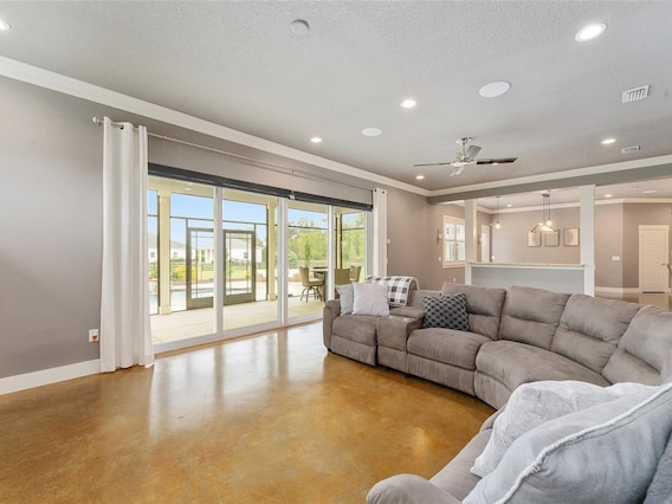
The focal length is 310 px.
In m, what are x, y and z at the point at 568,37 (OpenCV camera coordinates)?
(1.77, -1.63, 2.32)

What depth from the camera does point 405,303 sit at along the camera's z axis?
13.0 feet

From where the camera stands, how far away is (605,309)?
228cm

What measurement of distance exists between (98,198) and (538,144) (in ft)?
19.2

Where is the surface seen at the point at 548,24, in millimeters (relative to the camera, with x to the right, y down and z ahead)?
(1523, -1630, 2186)

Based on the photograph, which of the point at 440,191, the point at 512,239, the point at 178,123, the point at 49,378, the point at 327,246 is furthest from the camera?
the point at 512,239

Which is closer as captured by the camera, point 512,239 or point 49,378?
point 49,378

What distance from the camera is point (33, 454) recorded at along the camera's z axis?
2.01 metres

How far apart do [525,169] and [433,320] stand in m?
4.53

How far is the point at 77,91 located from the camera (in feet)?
10.4

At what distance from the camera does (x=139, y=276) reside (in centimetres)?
347

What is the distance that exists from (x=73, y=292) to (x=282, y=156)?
3.18 metres

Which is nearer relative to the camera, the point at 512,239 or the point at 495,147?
the point at 495,147

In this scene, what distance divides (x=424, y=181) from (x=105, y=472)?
6.88 m

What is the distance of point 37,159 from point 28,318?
59.0 inches

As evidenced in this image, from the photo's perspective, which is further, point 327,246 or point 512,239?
point 512,239

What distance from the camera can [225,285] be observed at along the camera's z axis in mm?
5014

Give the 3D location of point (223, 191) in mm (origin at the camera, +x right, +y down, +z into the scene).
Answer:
(-1636, -886, 4538)

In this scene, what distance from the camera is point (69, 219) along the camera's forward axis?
10.3 feet

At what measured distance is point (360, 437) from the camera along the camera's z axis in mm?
2159

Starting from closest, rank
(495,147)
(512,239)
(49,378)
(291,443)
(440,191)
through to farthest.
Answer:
(291,443), (49,378), (495,147), (440,191), (512,239)

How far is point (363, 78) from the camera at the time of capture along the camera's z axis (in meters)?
2.94

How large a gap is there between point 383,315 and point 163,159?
3.24m
